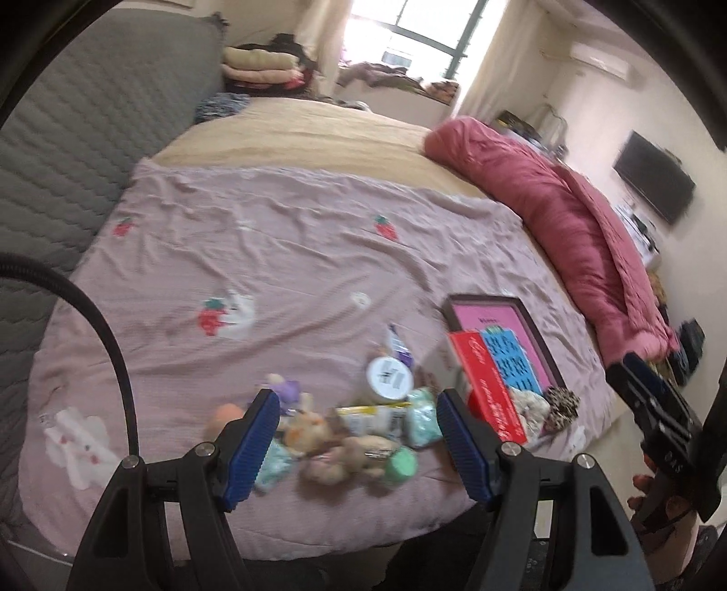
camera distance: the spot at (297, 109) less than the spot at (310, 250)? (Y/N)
N
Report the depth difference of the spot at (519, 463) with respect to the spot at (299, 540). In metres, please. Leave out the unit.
-0.170
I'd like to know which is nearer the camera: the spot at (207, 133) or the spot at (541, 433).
spot at (541, 433)
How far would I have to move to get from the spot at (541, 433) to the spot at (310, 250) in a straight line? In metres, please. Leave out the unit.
0.545
